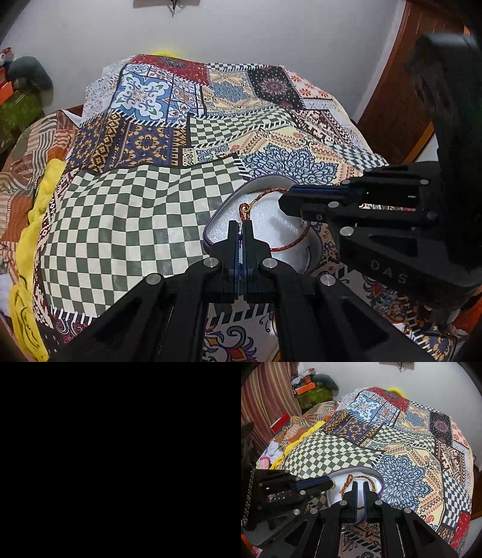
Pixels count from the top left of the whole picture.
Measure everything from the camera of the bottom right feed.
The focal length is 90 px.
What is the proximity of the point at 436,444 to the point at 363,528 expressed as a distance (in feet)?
1.02

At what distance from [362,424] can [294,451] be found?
0.26m

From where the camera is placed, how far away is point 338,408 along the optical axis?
1.348 feet

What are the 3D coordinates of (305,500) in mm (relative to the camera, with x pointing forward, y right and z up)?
(87, -62, -45)

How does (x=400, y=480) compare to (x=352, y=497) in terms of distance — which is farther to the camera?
(x=400, y=480)

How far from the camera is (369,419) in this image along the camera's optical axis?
0.34m

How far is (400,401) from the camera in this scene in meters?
0.42

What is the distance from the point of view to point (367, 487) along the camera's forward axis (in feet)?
0.35

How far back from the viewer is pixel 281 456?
460 mm

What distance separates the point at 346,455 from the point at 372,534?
175 mm

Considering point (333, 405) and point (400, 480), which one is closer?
point (400, 480)

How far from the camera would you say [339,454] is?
0.737 feet

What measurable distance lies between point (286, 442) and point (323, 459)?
0.56 metres

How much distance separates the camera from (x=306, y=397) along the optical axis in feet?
3.25

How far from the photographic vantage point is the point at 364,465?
19.2cm

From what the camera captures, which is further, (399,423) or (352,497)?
(399,423)

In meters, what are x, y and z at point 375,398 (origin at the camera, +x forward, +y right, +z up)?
(0.357, 0.082, 0.296)
